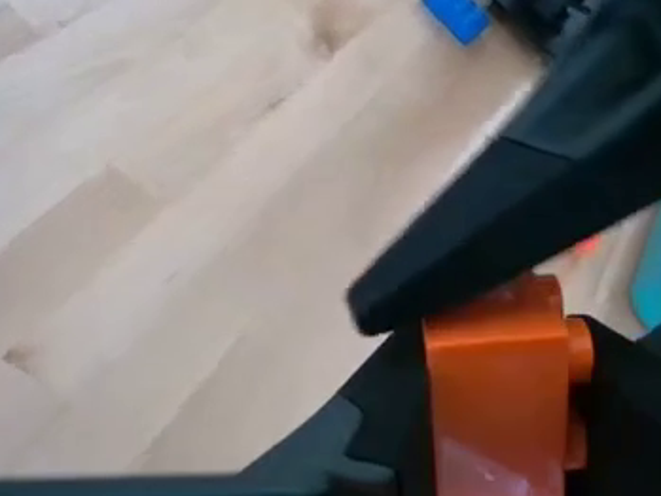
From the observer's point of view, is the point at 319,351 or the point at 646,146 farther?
the point at 319,351

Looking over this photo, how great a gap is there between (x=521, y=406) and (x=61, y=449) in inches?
13.85

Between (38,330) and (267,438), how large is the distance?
0.151 metres

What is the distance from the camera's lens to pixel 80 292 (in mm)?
410

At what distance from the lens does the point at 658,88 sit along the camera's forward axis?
8.1 cm

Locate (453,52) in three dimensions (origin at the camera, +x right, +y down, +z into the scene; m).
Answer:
(0.122, -0.194, 0.595)

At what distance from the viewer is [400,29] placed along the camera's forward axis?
1.910 feet

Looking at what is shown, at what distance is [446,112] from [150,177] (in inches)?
10.45

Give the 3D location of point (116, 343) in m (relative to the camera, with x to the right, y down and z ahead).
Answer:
(-0.128, 0.059, 0.405)

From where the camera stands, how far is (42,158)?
1.427ft

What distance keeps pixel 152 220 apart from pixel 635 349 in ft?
1.291

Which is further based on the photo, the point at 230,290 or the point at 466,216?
the point at 230,290

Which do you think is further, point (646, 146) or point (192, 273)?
point (192, 273)

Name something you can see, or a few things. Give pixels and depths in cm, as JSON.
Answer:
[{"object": "orange block", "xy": [500, 396], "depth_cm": 8.5}]

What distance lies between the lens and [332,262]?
1.547 ft

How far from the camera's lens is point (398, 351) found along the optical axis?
88 mm

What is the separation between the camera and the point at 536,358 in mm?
83

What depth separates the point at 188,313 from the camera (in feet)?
1.394
